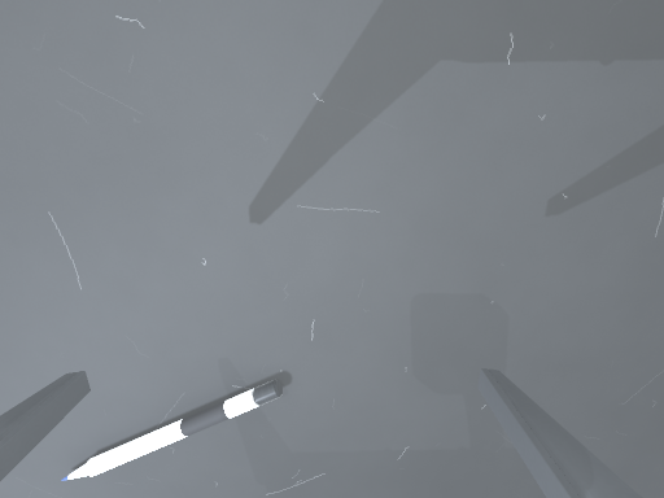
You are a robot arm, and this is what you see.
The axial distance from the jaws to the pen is 5 cm.
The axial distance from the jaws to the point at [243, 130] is 6 cm.
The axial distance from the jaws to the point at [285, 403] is 6 cm.
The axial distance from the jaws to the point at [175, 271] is 6 cm.
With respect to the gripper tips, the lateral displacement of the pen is 6 cm left.
